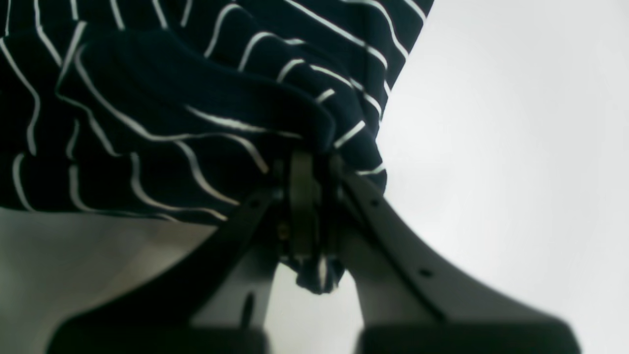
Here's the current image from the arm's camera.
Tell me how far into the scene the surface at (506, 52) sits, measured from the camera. Approx. 9.9 inches
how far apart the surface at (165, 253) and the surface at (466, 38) Approx. 11.7 inches
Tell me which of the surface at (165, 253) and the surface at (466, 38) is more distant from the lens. The surface at (466, 38)
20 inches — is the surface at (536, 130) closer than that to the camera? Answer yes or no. Yes
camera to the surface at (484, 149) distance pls Approx. 9.2 inches
